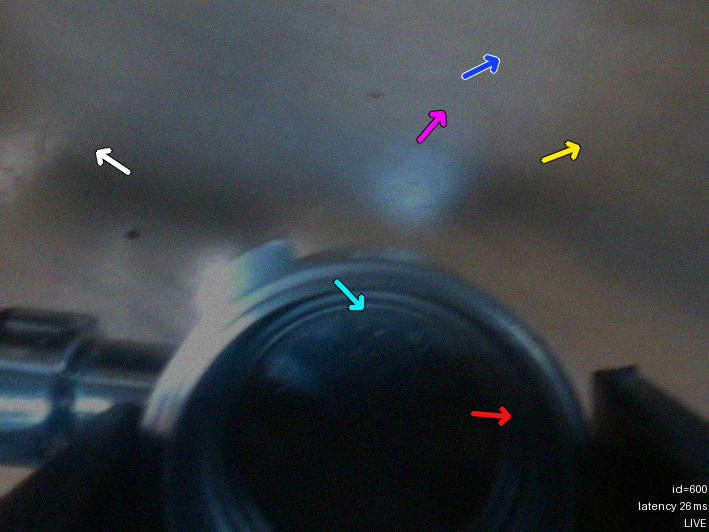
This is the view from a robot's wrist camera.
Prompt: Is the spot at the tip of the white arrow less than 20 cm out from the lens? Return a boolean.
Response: false

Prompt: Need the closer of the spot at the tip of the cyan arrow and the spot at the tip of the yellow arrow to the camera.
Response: spot at the tip of the cyan arrow

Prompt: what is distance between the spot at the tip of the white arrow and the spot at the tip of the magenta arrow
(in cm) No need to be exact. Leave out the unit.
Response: 13

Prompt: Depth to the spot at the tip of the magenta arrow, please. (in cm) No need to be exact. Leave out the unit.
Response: 27

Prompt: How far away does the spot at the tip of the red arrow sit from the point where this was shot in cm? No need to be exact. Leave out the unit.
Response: 12

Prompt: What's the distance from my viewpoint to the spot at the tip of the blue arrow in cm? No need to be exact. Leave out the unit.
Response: 27

